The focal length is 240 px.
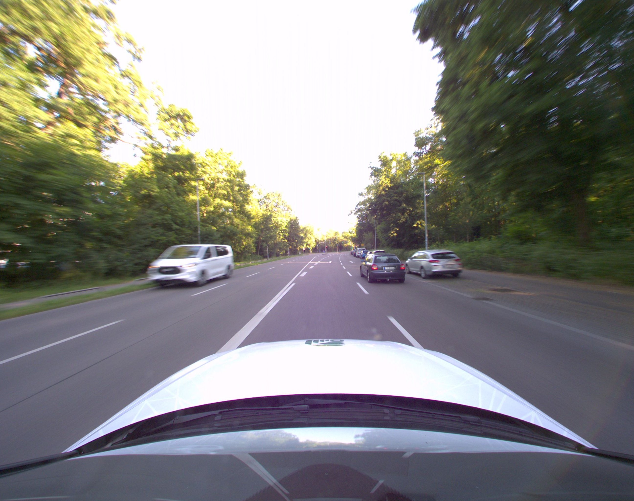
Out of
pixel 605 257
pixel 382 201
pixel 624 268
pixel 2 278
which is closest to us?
pixel 624 268

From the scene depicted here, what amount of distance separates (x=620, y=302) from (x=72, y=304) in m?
15.0

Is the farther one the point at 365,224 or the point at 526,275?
the point at 365,224

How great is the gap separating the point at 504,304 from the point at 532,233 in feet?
37.8

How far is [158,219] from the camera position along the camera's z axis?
18082 mm

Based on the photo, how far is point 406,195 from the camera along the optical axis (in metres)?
27.2

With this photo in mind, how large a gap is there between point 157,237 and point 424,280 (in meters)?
17.8

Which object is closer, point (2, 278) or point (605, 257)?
point (605, 257)

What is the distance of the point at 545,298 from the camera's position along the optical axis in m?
6.79

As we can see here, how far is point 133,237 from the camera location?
48.4 feet

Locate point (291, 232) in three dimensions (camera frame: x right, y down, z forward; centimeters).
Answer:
(-988, -549, 7954)

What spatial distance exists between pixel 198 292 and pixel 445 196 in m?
50.6

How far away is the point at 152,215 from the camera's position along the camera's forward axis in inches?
660

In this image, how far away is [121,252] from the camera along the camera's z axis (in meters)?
15.4

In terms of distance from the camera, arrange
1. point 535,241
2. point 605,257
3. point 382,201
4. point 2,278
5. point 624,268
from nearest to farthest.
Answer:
point 624,268
point 605,257
point 2,278
point 535,241
point 382,201

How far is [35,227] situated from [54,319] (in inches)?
318

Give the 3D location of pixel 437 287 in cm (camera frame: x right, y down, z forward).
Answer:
(466, 151, 957)

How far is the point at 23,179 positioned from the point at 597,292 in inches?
836

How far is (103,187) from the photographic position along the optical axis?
40.0 feet

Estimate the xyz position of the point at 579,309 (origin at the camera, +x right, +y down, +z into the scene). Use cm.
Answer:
(611, 140, 562)

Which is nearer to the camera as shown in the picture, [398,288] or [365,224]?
[398,288]

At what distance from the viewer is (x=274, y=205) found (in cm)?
7329

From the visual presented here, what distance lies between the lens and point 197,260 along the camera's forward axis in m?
11.0
